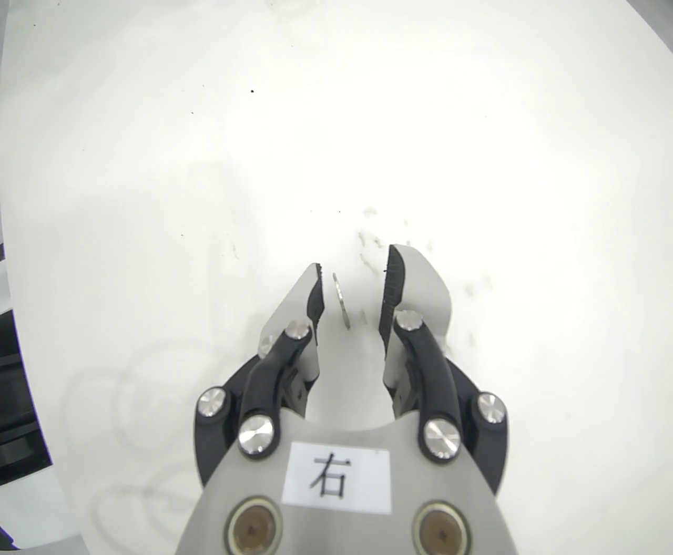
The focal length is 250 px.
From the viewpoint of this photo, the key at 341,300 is 14.4 centimeters away.
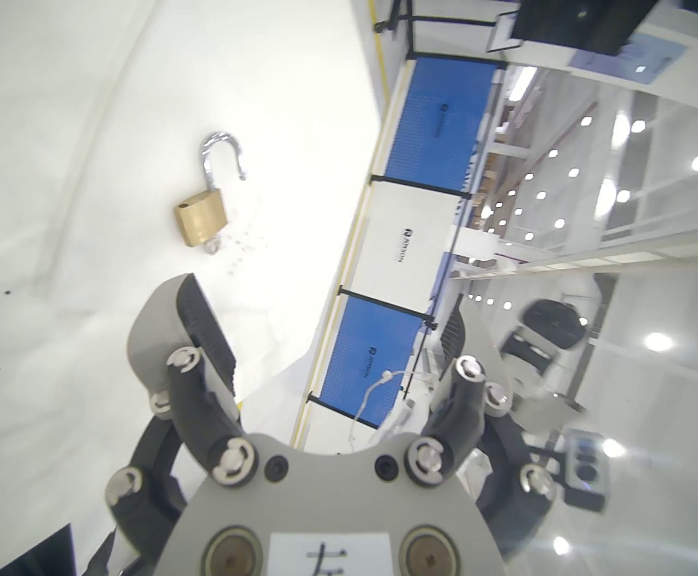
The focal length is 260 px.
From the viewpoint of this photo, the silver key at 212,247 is 24.6 centimeters away.
